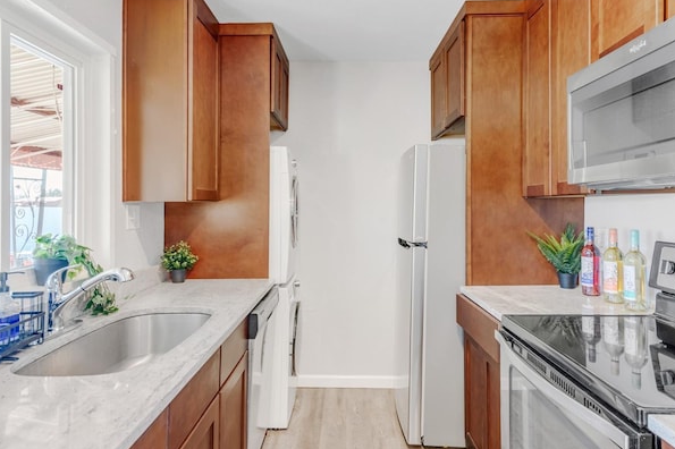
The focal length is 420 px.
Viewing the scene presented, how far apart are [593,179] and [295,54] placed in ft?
7.39

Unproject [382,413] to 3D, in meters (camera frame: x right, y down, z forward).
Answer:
(0.30, 1.25, 2.80)

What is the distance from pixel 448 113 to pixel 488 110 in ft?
1.20

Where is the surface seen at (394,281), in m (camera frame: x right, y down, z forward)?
(0.43, 0.43, 3.22)

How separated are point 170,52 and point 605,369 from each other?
2142 millimetres

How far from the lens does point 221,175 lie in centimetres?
247

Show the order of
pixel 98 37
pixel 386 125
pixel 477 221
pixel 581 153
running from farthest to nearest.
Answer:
pixel 386 125 > pixel 477 221 > pixel 98 37 > pixel 581 153

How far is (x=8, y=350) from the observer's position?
1.13 meters

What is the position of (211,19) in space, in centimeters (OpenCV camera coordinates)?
(-69, -112, 230)

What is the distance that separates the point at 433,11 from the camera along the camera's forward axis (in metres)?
2.40

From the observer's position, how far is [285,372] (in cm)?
251

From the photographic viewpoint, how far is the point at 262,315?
6.44 feet

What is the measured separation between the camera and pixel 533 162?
207 cm

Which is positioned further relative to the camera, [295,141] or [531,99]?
[295,141]

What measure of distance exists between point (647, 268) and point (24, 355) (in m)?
2.29

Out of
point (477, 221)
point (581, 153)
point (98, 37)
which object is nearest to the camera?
point (581, 153)

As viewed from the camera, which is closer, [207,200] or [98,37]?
[98,37]

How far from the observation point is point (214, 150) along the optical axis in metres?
2.38

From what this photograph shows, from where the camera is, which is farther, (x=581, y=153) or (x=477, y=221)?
(x=477, y=221)

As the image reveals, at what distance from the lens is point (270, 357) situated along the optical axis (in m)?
2.36

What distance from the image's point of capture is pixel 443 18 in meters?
2.49

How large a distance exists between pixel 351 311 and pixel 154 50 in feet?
7.07

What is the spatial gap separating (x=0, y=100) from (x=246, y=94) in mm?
1255
